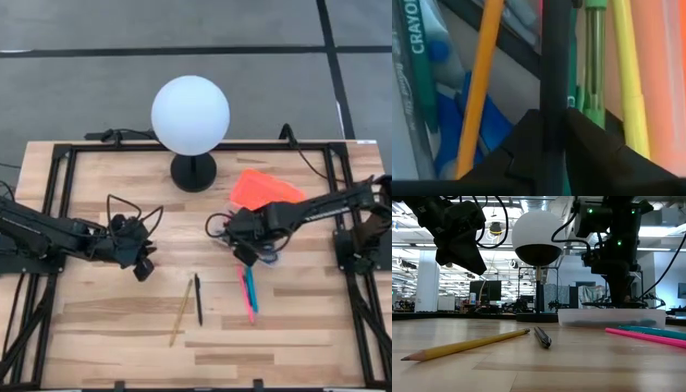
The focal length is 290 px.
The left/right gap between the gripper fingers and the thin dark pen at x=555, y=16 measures 1 mm to the right.
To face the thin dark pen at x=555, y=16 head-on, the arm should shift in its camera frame up.
